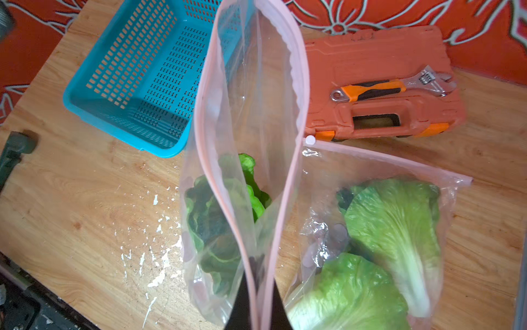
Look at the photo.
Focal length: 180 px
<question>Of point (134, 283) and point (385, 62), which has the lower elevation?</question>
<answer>point (134, 283)</answer>
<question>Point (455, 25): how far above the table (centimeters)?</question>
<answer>5.4 centimetres</answer>
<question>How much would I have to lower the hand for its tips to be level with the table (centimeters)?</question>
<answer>26.4 centimetres</answer>
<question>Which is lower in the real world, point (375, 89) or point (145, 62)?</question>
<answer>point (145, 62)</answer>
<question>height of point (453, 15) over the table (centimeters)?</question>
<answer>6.7 centimetres</answer>
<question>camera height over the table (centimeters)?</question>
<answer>36.8 centimetres</answer>
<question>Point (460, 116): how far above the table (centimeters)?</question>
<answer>5.6 centimetres</answer>
